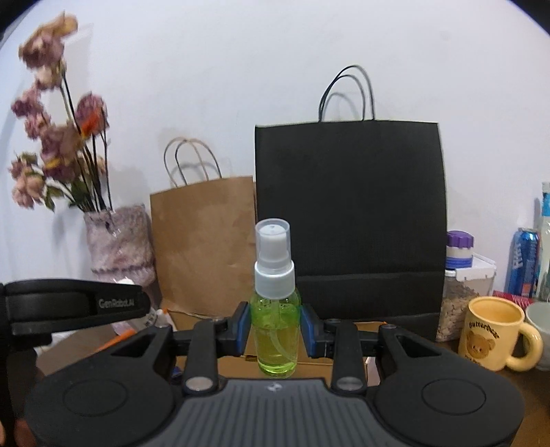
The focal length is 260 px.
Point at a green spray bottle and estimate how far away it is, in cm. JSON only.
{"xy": [275, 300], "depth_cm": 12.8}
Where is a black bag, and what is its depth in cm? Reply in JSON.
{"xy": [358, 189], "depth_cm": 30.3}
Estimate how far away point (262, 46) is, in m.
0.376
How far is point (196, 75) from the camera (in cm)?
40.7
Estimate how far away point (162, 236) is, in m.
0.430
